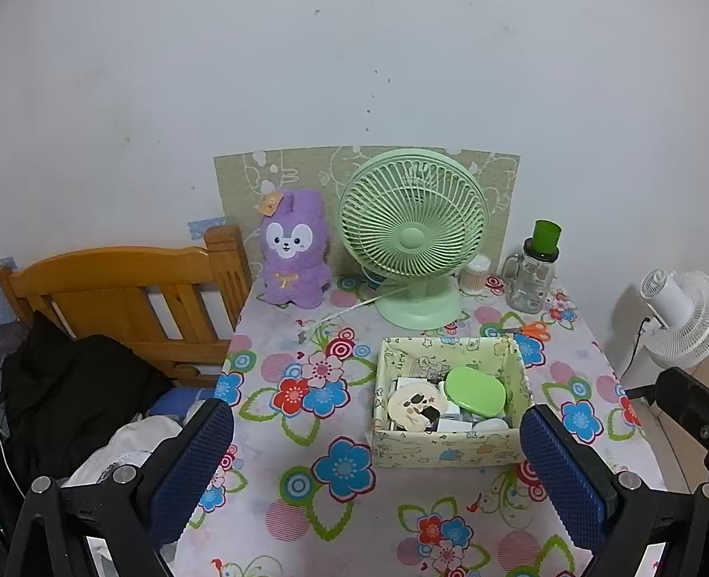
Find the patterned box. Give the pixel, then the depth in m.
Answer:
[450,450], 0.359 m

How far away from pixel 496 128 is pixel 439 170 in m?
0.26

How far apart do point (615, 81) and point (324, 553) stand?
943mm

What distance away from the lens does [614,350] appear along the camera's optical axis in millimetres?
931

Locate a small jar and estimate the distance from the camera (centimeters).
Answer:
(475, 274), 66.0 centimeters

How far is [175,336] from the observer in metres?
0.86

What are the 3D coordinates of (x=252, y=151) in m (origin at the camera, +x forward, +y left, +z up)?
(0.595, 0.193, 0.258)

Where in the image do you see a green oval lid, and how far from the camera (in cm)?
(475,390), 44.1 cm

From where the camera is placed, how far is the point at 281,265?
628 mm

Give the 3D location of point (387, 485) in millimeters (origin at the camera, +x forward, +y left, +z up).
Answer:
(388, -40, -251)

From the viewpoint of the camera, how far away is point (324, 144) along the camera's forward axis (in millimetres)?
591

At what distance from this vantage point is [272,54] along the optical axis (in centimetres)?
48.5

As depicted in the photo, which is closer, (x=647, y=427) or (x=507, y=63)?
(x=507, y=63)

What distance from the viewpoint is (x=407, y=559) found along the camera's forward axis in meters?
0.31

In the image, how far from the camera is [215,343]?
0.84 m

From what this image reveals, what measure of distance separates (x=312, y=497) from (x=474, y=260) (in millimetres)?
522

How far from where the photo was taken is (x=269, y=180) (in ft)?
2.07

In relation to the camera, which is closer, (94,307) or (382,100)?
(382,100)

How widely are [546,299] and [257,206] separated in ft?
2.10

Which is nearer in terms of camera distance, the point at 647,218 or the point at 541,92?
the point at 541,92
